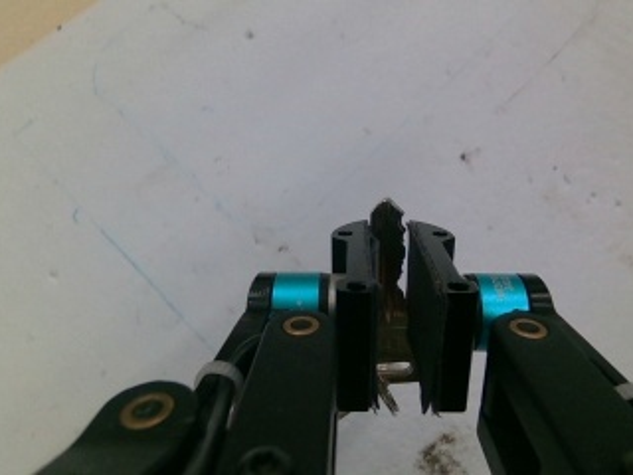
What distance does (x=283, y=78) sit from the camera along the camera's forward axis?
0.264 m

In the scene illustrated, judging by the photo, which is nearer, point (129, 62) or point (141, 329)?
point (141, 329)

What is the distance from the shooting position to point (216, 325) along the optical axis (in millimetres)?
220

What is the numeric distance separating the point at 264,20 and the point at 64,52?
127mm

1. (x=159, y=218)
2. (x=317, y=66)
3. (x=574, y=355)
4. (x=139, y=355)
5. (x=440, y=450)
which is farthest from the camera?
(x=317, y=66)

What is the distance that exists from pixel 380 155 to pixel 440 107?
48 mm

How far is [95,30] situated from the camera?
0.934 ft

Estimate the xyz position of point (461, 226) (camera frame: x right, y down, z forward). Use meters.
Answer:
(0.079, -0.006, 0.227)

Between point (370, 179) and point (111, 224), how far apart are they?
0.144 m

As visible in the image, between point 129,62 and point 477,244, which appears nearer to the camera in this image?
point 477,244

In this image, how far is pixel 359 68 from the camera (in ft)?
0.862

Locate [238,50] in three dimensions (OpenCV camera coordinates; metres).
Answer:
(-0.048, -0.117, 0.272)

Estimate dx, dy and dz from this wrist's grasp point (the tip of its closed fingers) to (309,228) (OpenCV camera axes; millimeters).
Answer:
(-21, -12, 120)

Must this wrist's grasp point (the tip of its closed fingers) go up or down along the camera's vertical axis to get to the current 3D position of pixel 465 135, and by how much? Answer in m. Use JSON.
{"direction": "up", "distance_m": 0.067}

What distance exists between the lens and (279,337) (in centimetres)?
6.9

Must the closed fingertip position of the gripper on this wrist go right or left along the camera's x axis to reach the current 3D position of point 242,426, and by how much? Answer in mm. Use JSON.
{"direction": "left", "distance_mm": 27}

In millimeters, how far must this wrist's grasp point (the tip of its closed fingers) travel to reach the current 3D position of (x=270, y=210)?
134

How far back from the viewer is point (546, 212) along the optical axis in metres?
0.226

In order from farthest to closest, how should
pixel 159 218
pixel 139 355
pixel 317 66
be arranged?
1. pixel 317 66
2. pixel 159 218
3. pixel 139 355

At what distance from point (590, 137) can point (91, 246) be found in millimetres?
286

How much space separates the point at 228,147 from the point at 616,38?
0.252 m

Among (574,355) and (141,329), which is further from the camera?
(141,329)

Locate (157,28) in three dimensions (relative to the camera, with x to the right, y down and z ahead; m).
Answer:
(-0.101, -0.134, 0.282)

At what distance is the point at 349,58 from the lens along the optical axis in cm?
26.5

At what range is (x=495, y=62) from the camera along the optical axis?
0.844 ft

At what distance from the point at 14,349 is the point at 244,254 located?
4.78 inches

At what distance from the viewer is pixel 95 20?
287 mm
